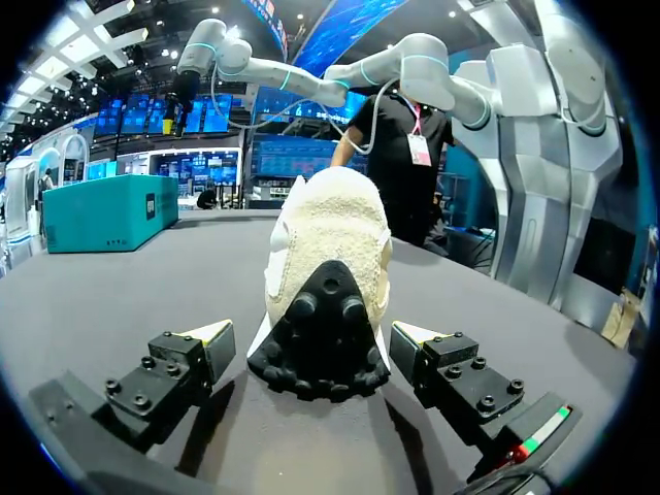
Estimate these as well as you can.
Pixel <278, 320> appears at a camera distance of 0.103 metres.
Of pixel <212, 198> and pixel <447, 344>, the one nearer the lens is pixel <447, 344>.
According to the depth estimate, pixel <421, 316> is 0.198 metres from the camera.
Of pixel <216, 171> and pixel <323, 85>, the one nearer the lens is pixel <323, 85>.
